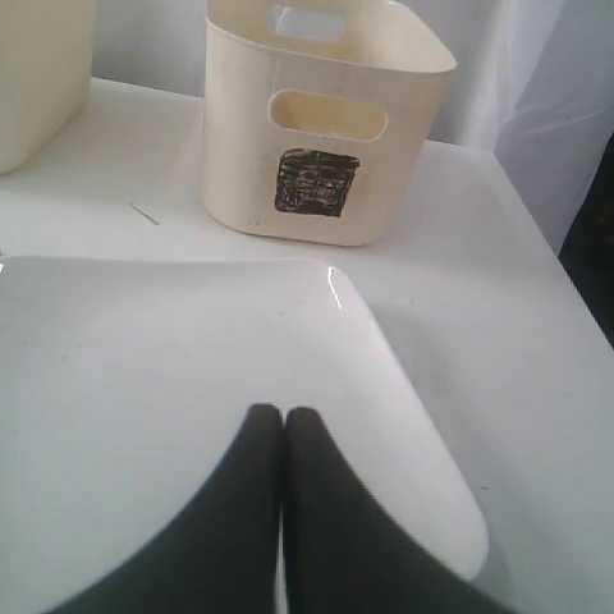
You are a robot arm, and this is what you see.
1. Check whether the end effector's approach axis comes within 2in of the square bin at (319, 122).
Yes.
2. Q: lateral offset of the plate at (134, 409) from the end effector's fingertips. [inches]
Left: 3.0in.
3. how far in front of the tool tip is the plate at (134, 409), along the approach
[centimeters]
18.8cm.
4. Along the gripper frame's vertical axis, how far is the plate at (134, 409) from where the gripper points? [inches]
Down: 4.3in.
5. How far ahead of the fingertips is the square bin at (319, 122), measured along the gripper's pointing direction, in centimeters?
43.1cm.
